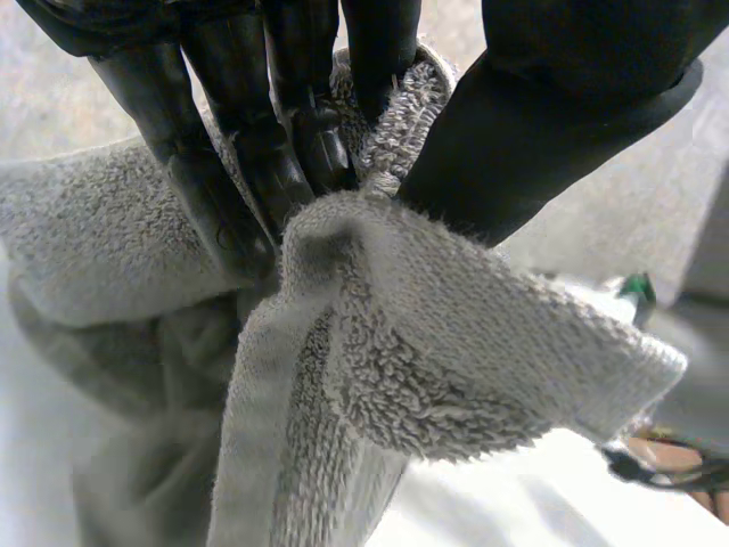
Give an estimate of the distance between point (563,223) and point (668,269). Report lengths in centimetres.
It comes to 46.3 centimetres.
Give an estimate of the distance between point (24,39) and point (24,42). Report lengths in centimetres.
It comes to 0.4 centimetres.
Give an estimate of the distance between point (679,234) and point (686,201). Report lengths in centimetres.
It comes to 10.3 centimetres.
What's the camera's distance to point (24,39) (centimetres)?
I'd estimate 56.9 centimetres.
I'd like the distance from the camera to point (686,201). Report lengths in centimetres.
Roughly 119.4 centimetres.
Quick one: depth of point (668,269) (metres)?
1.318 metres, roughly.
